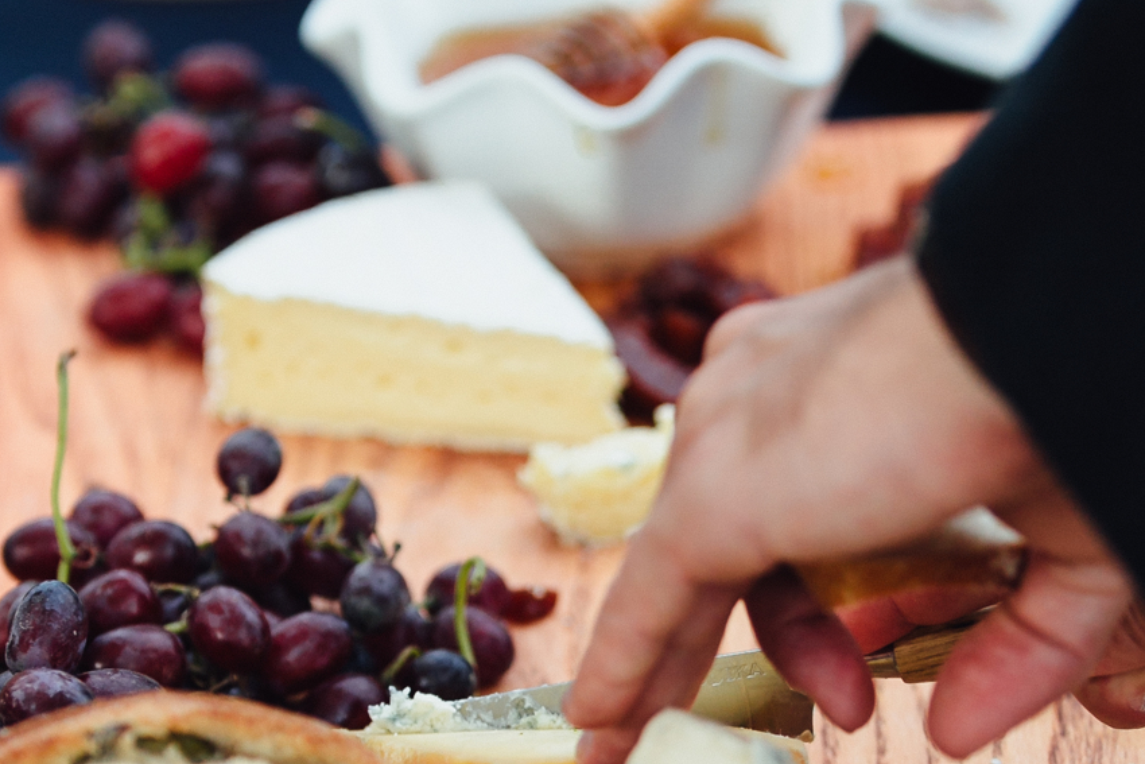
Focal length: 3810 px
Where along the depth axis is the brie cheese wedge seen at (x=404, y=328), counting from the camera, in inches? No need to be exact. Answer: 38
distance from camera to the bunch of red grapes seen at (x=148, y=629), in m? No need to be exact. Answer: 0.82
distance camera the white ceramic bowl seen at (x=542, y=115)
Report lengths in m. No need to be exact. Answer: 1.00
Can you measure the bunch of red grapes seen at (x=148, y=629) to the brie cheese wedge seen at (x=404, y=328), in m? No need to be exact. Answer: 0.17
